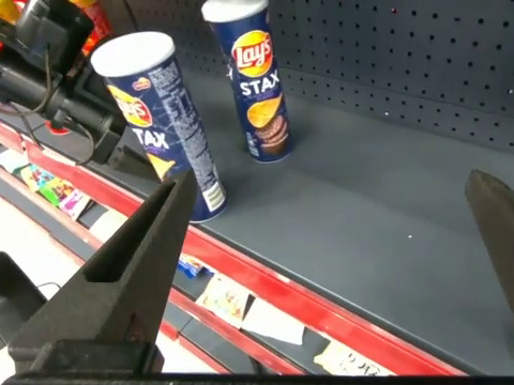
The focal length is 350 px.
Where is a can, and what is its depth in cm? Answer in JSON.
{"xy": [134, 60], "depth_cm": 28.3}
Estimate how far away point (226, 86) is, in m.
0.661
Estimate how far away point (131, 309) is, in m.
0.077
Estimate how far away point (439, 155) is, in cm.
47.4
